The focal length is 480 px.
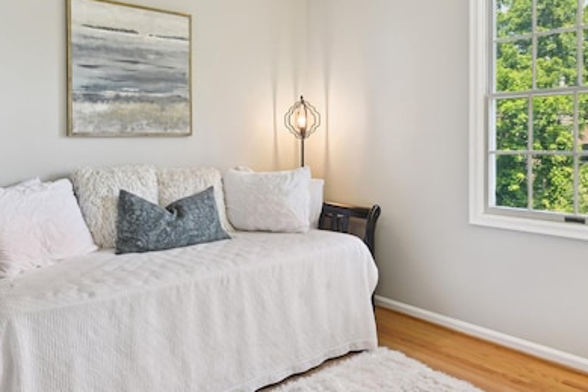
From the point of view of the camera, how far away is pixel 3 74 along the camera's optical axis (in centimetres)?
245

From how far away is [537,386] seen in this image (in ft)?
8.60

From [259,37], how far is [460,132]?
1689 mm

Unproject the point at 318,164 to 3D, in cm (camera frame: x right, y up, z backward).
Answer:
(19, 28, -410)

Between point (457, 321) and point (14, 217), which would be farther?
point (457, 321)

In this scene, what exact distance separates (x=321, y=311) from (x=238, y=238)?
2.05 feet

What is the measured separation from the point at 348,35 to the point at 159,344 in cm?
273

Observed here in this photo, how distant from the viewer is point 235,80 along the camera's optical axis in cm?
360

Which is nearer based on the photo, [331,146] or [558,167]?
[558,167]

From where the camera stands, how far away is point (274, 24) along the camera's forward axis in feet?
12.5

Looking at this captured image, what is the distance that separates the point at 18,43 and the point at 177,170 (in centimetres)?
119

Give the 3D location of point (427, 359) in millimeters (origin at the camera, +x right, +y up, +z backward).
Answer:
(731, -901, -2879)

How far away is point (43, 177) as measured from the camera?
267cm

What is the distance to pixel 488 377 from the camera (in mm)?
2694

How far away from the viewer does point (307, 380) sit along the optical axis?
2520mm

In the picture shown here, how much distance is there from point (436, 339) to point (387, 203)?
3.16 feet

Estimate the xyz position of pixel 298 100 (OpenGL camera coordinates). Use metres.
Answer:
(0.03, 0.83, -4.07)

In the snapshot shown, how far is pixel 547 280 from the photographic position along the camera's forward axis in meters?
2.89

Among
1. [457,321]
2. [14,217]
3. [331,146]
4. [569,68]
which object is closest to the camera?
[14,217]

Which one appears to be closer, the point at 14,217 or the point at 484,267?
the point at 14,217

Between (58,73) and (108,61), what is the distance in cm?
32

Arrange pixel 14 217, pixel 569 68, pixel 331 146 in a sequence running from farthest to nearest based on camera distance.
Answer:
pixel 331 146, pixel 569 68, pixel 14 217

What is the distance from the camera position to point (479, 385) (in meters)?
2.61
